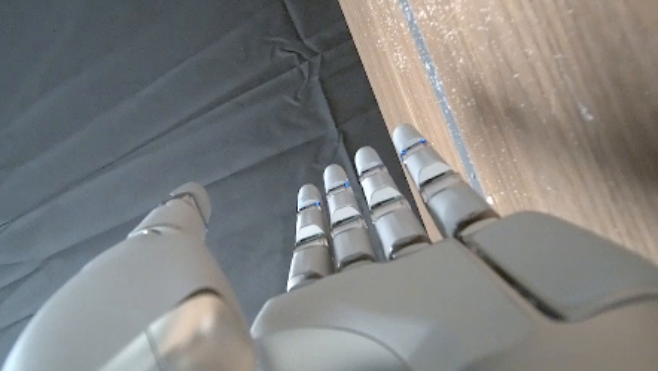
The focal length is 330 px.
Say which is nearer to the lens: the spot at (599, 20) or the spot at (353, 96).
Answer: The spot at (599, 20)
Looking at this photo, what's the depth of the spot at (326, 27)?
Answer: 52.1 cm
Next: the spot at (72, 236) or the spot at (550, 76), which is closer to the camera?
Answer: The spot at (550, 76)
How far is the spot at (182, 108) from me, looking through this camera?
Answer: 53.7 cm
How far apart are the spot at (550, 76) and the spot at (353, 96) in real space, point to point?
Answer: 39.4 cm
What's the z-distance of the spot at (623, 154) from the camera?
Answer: 11.6 cm
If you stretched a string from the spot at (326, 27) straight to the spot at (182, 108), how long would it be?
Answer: 26.7 cm
